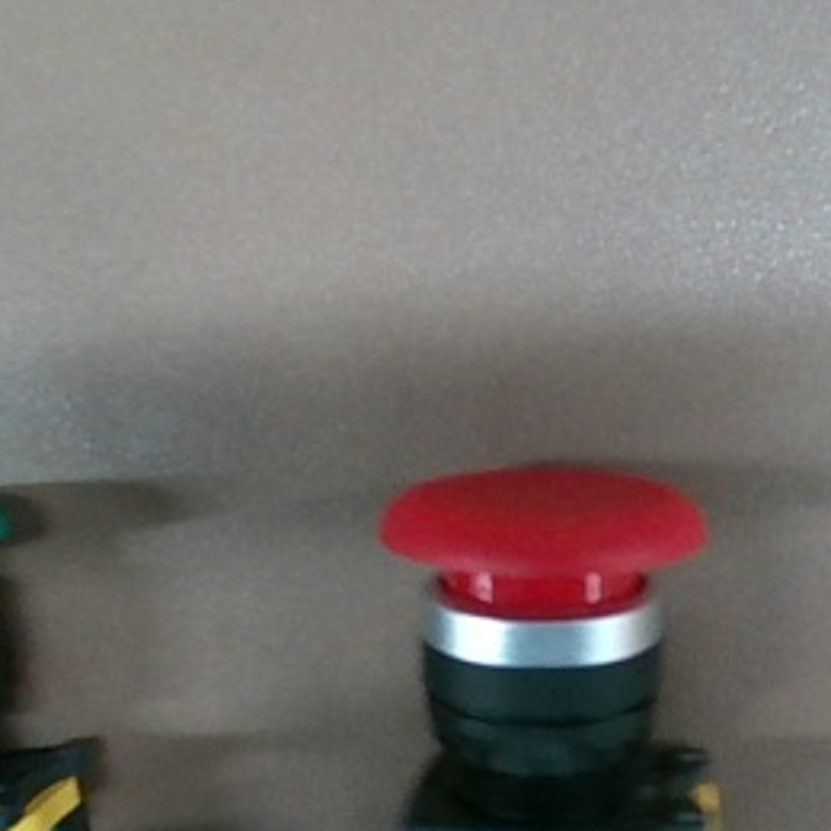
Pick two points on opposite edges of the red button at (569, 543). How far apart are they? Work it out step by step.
True size ≈ 3.8 cm
Edge pixels: (388, 543), (704, 543)
Apparent size = 704 - 388 = 316 px
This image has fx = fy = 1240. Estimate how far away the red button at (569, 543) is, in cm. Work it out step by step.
Depth = focal length · true size / apparent size = 1240 · 3.8 / 316 = 14.9 cm
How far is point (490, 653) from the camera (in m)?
0.145
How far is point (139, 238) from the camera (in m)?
0.168
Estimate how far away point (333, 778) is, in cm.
17.6
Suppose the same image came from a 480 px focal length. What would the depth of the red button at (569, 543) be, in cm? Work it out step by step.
Depth = focal length · true size / apparent size = 480 · 3.8 / 316 = 5.8 cm
